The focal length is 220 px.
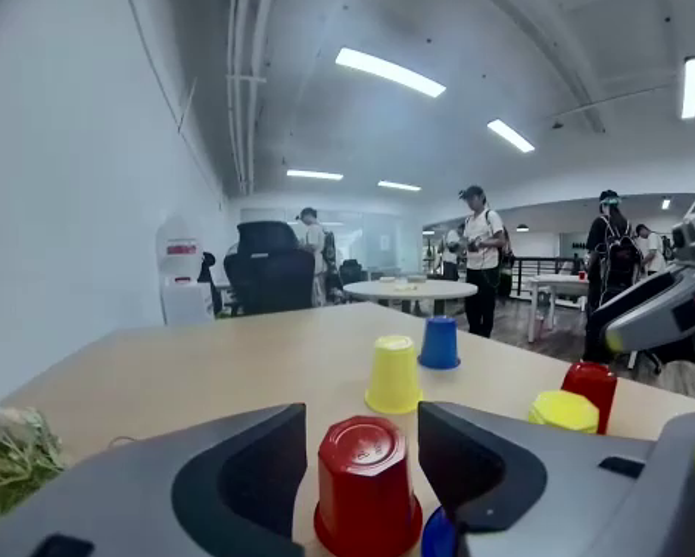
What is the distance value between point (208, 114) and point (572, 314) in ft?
21.188

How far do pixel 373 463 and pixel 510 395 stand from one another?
0.812 feet

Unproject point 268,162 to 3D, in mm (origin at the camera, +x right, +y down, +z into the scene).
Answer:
(-1960, -2841, 5094)

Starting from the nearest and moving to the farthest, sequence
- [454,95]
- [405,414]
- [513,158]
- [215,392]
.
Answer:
[405,414], [215,392], [454,95], [513,158]

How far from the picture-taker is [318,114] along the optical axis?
11.907 ft

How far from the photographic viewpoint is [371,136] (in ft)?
14.390

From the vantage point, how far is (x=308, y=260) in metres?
1.160

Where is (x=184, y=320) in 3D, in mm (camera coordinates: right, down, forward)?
(-1099, 264, 1323)

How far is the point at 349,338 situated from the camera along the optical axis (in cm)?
49.7

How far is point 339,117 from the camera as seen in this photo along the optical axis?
3.743 meters

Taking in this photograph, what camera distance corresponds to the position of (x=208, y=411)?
23.1 centimetres

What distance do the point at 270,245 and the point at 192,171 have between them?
5.970ft

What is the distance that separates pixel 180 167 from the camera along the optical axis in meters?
1.644

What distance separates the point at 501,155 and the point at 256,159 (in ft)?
19.152

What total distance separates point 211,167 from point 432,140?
4361 mm

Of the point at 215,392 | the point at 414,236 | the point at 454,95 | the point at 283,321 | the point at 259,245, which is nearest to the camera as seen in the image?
the point at 215,392

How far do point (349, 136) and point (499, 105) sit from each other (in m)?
2.995

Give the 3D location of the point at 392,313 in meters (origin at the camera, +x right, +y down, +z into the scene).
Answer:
(0.151, 0.117, 0.733)

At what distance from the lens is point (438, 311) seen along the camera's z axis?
1504 mm

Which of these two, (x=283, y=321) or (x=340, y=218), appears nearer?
(x=283, y=321)

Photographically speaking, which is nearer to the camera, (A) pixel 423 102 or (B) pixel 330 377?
(B) pixel 330 377

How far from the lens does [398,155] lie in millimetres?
5159
